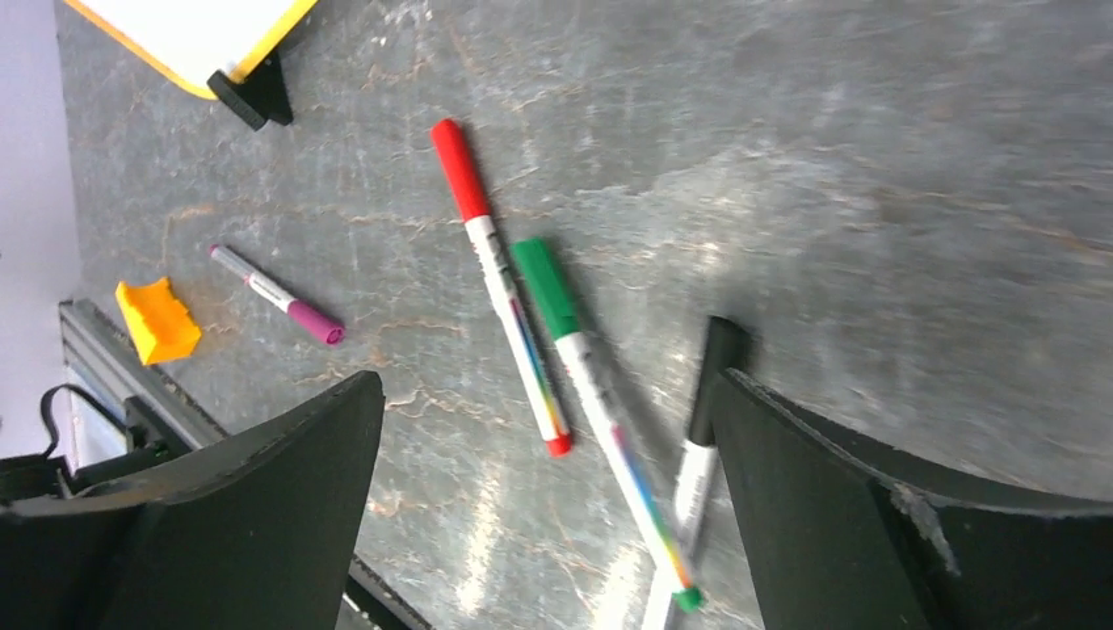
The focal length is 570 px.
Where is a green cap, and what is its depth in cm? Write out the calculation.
Pixel: (530, 255)
Edges: (524, 242), (570, 332)
Size in pixels = √((570 − 524)² + (332 − 242)²) = 101 px
True size ≈ 3.9 cm
Distance = focal length × true size / size in pixels = 570 × 3.9 / 101 = 22.0 cm
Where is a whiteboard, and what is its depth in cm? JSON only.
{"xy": [194, 38], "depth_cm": 27.6}
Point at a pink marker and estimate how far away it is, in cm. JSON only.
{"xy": [303, 314], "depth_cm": 31.5}
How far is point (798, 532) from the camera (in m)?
0.10
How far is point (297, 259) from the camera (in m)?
0.33
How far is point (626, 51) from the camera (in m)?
0.19
